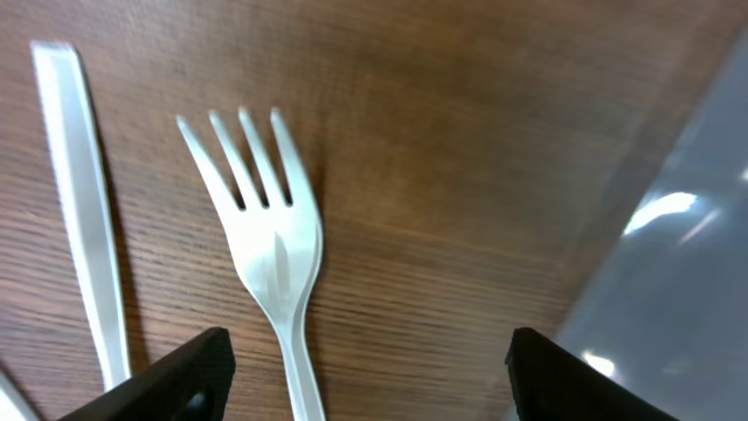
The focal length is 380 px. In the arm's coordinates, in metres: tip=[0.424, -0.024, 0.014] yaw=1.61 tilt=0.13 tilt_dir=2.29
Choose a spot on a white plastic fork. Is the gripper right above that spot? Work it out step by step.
White plastic fork: at (274, 233)
Going straight down, the gripper lands at: (363, 286)
Gap right in the image ≈ -0.026 m
Gap up in the image ≈ 0.021 m
Image right, in the arm's axes = (cos(yaw), sin(yaw)) = (cos(1.61), sin(1.61)) = (-0.039, 0.999)
Image up, in the arm's axes = (-sin(yaw), cos(yaw)) = (-0.999, -0.039)
Move = gap right × image right + gap up × image up = -0.026 × (-0.039, 0.999) + 0.021 × (-0.999, -0.039) = (-0.020, -0.027) m
Target = tip + move = (0.424, -0.024) + (-0.020, -0.027) = (0.404, -0.051) m
Distance to move = √((-0.020)² + (-0.027)²) = 0.034 m
Lined up (within 0.02 m)? 0.034 ≥ 0.02, so no
